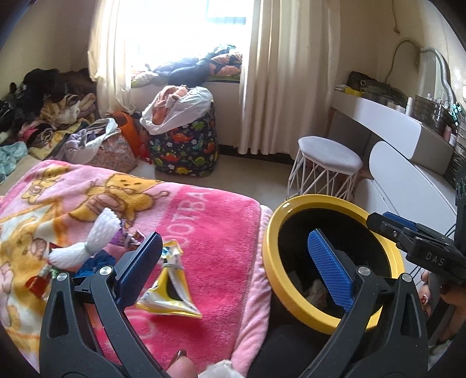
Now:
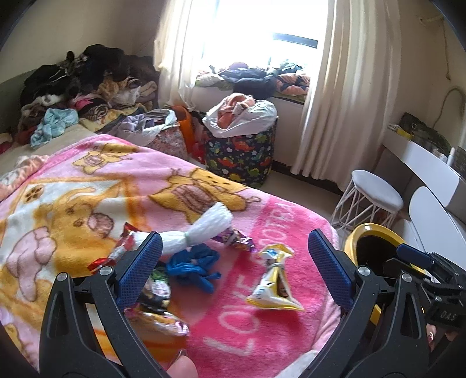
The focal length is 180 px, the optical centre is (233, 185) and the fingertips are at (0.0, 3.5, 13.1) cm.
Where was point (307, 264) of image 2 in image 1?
[216, 258]
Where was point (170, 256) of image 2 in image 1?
[79, 265]
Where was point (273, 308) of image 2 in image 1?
[163, 313]
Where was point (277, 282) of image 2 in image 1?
[168, 284]
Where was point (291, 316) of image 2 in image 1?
[192, 321]
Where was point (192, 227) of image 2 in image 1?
[88, 237]
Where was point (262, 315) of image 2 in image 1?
[157, 321]
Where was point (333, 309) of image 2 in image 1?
[256, 309]
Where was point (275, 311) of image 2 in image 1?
[169, 316]
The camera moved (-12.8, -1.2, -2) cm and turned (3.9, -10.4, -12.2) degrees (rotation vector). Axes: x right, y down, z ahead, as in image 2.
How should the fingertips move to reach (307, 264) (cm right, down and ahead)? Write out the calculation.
Match in image 1: (216, 258)
Lens distortion: too large to triangulate
Estimated depth: about 25.9 cm
Right of the camera: about 12.4 cm
Down from the camera: about 13.2 cm
From the fingertips = (right, down, depth) - fingertips = (12.4, 13.2, 25.9) - (0.0, 3.5, 13.1) = (12.4, 9.7, 12.8) cm
Between the fingers? no
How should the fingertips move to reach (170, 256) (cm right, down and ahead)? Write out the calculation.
Match in image 1: (79, 265)
Lens distortion: too large to triangulate
Estimated depth: about 21.8 cm
Right of the camera: about -8.4 cm
Down from the camera: about 9.6 cm
From the fingertips = (right, down, depth) - fingertips = (-8.4, 9.6, 21.8) - (0.0, 3.5, 13.1) = (-8.4, 6.1, 8.7) cm
Between the fingers? no
